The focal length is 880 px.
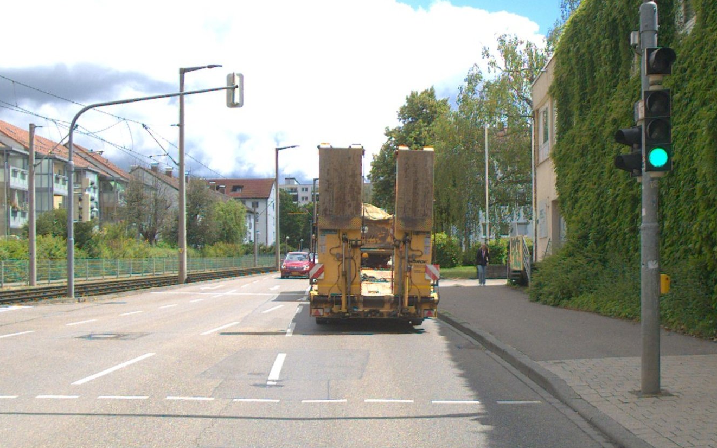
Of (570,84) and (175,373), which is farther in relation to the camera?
(570,84)

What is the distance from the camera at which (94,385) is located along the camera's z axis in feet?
34.5

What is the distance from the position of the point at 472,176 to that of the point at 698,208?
33.6m

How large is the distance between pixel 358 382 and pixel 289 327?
26.0 feet

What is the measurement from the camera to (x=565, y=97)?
3011 centimetres

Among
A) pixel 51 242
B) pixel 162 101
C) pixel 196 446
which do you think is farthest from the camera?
pixel 51 242

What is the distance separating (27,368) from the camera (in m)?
12.1

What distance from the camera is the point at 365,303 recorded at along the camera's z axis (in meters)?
16.8

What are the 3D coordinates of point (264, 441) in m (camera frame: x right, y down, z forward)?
(-0.79, 1.74, 7.36)

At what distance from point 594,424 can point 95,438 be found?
444 centimetres

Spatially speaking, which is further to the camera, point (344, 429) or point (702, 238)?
point (702, 238)

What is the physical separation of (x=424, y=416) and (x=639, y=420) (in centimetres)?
201

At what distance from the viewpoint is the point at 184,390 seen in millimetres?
10002

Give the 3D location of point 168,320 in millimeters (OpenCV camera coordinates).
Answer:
(-4420, 2141, 20582)

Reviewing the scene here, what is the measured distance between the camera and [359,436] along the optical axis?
24.6ft

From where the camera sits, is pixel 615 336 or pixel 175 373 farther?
pixel 615 336

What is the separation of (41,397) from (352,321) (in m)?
7.95

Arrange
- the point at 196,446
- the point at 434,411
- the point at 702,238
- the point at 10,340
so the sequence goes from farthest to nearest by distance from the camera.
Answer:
the point at 10,340
the point at 702,238
the point at 434,411
the point at 196,446

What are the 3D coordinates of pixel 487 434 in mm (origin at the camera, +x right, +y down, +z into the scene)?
(1142, 1774, 7650)

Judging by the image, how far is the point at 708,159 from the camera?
13.4m

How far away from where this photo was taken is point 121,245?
201ft

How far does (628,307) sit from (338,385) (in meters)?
9.27

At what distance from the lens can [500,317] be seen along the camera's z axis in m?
19.4
